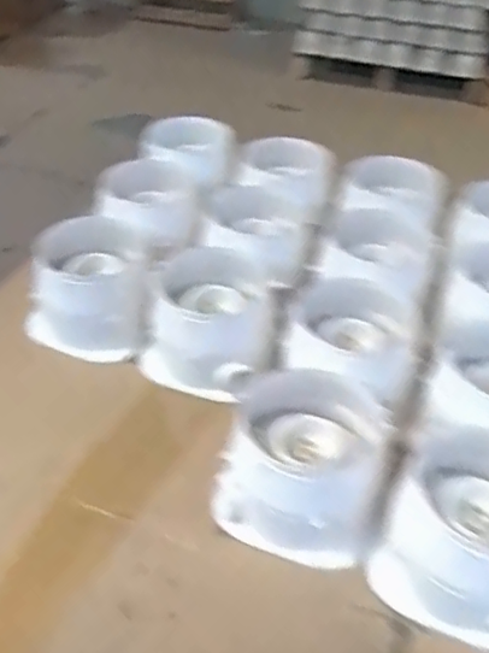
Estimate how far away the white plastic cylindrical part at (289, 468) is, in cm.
58.8
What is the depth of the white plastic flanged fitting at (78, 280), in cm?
76.3
